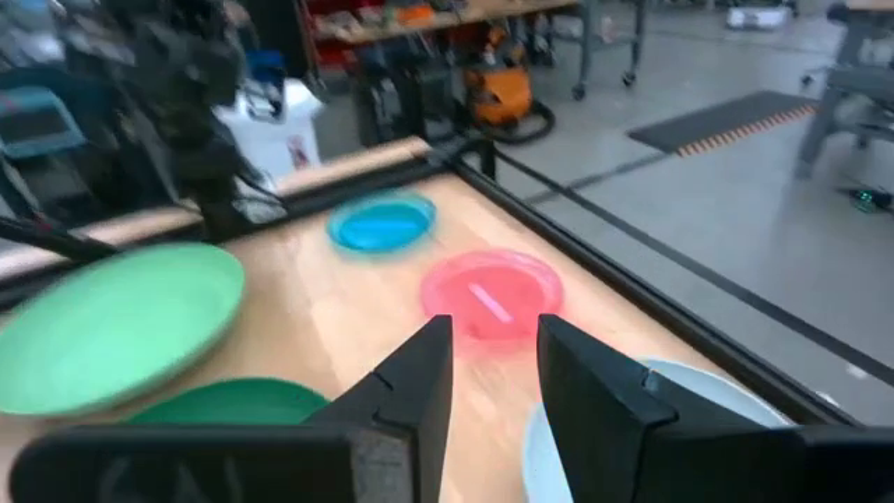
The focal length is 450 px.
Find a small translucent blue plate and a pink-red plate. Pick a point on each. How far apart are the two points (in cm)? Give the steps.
Small translucent blue plate: pixel (383, 222), depth ≈ 63.8 cm
Pink-red plate: pixel (492, 287), depth ≈ 51.0 cm
Gap in the image plane ≈ 16.3 cm
Depth gap = 63.8 - 51.0 = 12.8 cm
Total distance = √(gap in the image plane² + depth gap²) = √(16.3² + 12.8²) = 20.7 cm
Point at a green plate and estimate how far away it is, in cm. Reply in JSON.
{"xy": [113, 330], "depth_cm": 50.0}
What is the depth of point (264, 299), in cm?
52.9
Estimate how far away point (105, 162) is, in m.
2.247
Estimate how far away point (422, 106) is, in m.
2.790
